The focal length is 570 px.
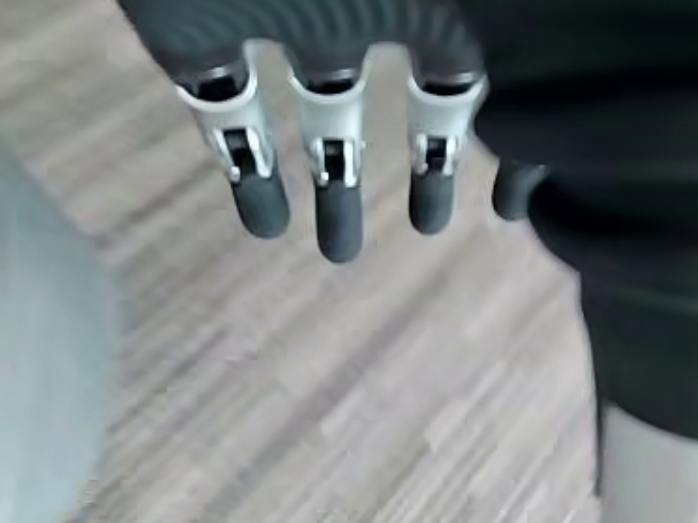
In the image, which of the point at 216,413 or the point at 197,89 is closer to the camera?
the point at 197,89

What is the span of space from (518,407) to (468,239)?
25.2 cm

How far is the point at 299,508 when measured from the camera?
0.60 meters

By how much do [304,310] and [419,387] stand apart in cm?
18.1

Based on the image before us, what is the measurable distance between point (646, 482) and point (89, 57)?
0.63 meters

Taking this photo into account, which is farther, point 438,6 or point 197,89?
point 197,89

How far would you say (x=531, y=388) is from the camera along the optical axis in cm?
79.8

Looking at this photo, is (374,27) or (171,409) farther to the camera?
(171,409)

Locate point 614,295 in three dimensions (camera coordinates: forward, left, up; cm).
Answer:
(5.8, -2.8, -0.3)

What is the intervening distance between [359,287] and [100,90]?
32.4cm

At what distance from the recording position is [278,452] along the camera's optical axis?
23.64 inches

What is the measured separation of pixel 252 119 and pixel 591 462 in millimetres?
866

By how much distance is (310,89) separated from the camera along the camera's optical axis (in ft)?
0.55

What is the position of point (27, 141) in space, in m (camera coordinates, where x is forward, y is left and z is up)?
(0.549, 0.283, 0.102)

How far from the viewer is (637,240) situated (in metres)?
0.05

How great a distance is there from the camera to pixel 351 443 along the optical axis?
0.64 m

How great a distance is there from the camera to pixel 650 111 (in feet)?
0.16

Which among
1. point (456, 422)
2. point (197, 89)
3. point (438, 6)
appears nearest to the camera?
point (438, 6)

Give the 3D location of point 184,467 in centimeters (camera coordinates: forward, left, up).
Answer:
(55.3, 16.3, -20.5)

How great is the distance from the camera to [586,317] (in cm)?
6.5

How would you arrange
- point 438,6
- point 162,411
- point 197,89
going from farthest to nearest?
1. point 162,411
2. point 197,89
3. point 438,6

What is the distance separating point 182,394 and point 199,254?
14.4cm

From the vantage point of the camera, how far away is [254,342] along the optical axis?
61.0cm
